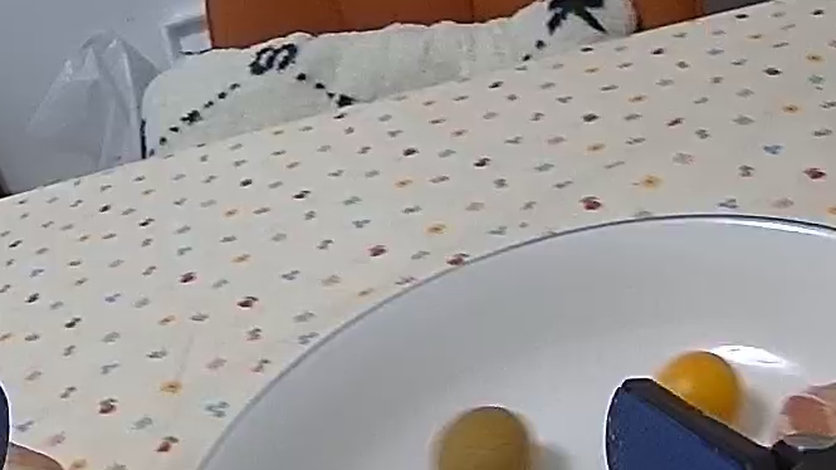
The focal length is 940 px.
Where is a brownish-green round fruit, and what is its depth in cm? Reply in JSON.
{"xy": [480, 449], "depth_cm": 22.3}
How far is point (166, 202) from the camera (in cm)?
50.0
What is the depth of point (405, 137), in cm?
47.1
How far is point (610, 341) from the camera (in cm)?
25.3
